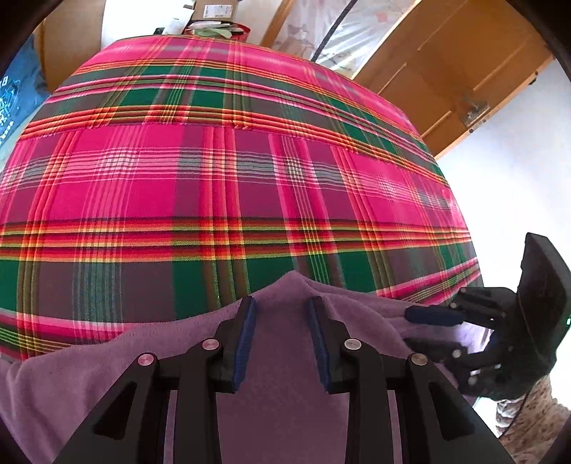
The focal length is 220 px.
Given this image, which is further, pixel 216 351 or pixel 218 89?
pixel 218 89

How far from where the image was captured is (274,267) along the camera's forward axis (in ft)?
0.490

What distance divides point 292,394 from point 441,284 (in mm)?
237

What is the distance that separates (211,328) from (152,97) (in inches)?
8.98

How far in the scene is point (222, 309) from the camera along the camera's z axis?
12.1 centimetres

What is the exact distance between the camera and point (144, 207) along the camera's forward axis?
126mm

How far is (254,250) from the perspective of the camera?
0.487 feet

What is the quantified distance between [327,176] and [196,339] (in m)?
0.181

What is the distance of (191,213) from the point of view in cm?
13.9

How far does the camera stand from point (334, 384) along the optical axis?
6.3 cm

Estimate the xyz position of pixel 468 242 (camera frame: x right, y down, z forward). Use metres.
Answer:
(0.378, -0.004, 0.337)

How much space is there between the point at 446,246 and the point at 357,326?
0.242 meters

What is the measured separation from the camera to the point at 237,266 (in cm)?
13.9

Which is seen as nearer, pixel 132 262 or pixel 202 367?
pixel 202 367

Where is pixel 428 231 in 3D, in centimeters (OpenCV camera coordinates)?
(20.2, -1.8, 26.1)

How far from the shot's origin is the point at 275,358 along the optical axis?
11.8 cm

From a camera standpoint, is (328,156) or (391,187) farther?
(391,187)

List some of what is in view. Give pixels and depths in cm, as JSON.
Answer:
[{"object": "purple garment", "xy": [278, 410], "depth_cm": 10.5}]
